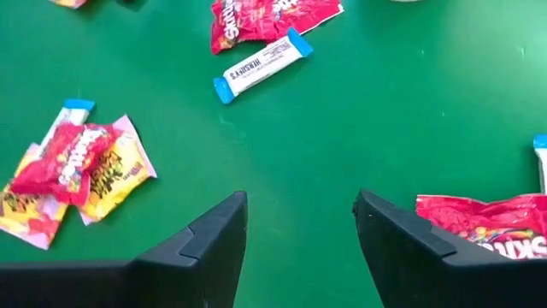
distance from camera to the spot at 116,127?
around 26.8 cm
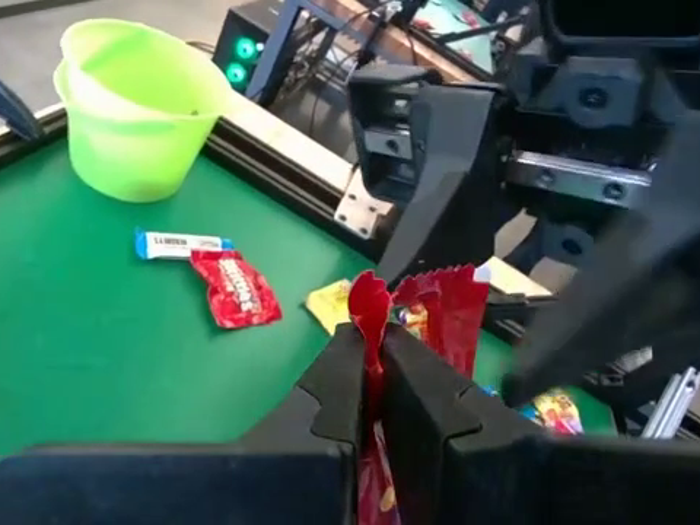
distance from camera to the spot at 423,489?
around 6.8 cm
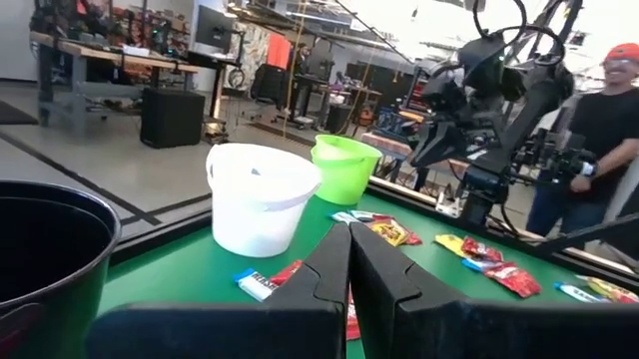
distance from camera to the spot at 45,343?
around 17.0 cm
